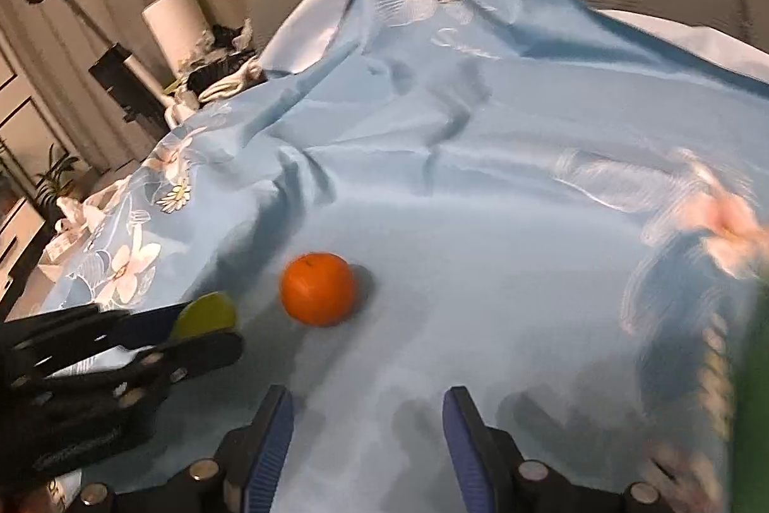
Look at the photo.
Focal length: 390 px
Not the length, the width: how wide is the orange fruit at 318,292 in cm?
4.2
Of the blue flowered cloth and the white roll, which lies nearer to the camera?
blue flowered cloth
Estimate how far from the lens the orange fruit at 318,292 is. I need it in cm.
19.9
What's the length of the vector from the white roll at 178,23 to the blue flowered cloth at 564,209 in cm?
117.8
